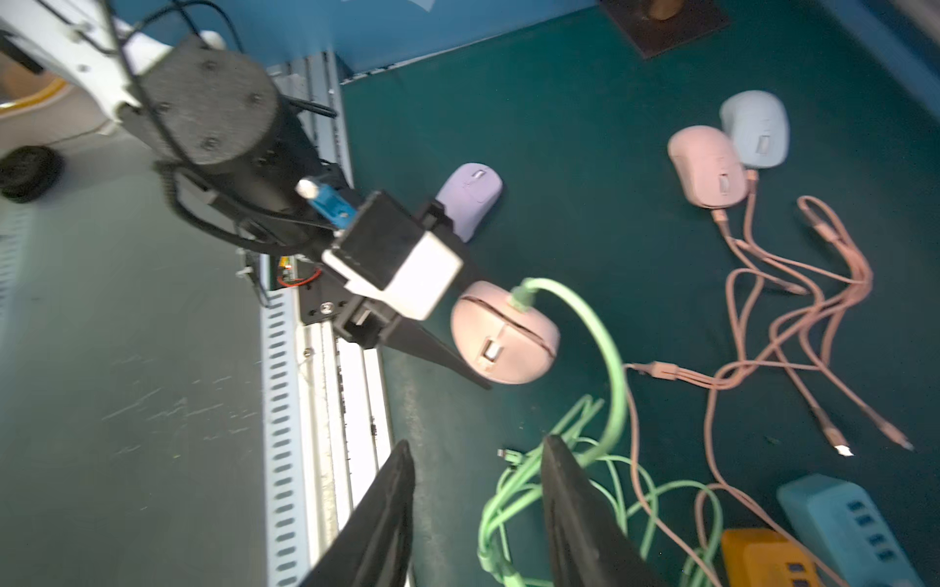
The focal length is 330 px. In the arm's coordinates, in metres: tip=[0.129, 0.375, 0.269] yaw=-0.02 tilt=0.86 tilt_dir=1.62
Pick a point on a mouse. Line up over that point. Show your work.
Mouse: pixel (507, 341)
Going straight down, the gripper lands at: (489, 436)
Error right in the picture ≈ 0.014 m
Error up in the picture ≈ 0.050 m
Picture right, in the arm's axes = (cos(yaw), sin(yaw)) = (cos(-0.02), sin(-0.02)) = (1.000, -0.020)
Picture up, in the arm's axes = (-sin(yaw), cos(yaw)) = (0.020, 1.000)
Move = error right × picture right + error up × picture up = 0.014 × (1.000, -0.020) + 0.050 × (0.020, 1.000) = (0.015, 0.050) m
New position = tip + move = (0.129, 0.375) + (0.015, 0.050) = (0.144, 0.425) m
Length of the move = √(0.015² + 0.050²) = 0.052 m
Lined up before moving (within 0.02 m)? 0.052 ≥ 0.02, so no
